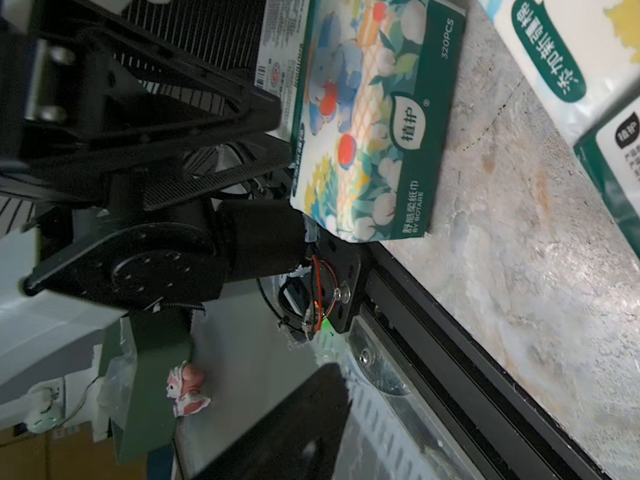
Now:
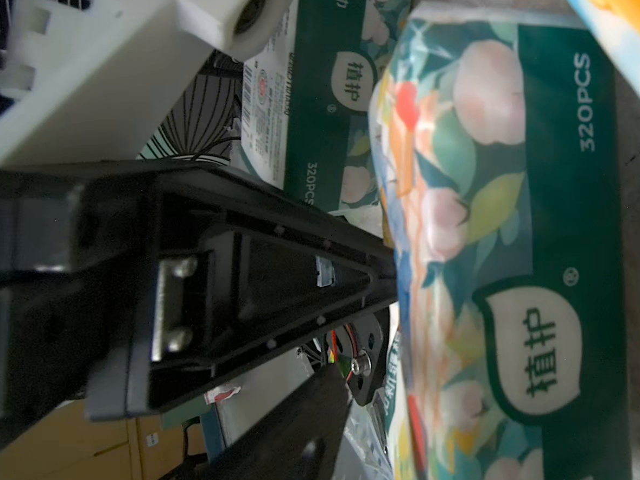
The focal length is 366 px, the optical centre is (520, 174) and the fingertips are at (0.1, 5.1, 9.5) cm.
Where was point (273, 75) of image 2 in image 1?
[286, 62]
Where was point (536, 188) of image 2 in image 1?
[420, 63]
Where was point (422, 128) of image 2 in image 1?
[385, 23]
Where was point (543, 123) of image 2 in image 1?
[429, 40]
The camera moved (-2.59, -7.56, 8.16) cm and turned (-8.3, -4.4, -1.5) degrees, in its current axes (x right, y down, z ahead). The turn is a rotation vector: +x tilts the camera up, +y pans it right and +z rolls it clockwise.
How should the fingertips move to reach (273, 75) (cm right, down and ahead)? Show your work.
In image 1: (286, 62)
Lens distortion: small, but non-square pixels can throw off triangulation
Depth ≈ 18.2 cm
Right of the camera ≈ -12.3 cm
Down from the camera ≈ -4.6 cm
Offset = (right, down, depth) - fingertips = (-12.3, -4.6, 18.2) - (0.1, 5.1, 9.5) = (-12.4, -9.7, 8.7) cm
Would the fingertips close on that exact spot? no
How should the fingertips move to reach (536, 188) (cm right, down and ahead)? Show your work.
In image 1: (420, 63)
Lens distortion: small, but non-square pixels can throw off triangulation
Depth ≈ 8.3 cm
Right of the camera = (x - centre x) * depth / focal length = (536 - 520) * 8.3 / 366 = 0.4 cm
Down from the camera = (y - centre y) * depth / focal length = (188 - 174) * 8.3 / 366 = 0.3 cm
Offset = (right, down, depth) - fingertips = (0.4, 0.3, 8.3) - (0.1, 5.1, 9.5) = (0.3, -4.8, -1.2) cm
Would the fingertips close on that exact spot? no
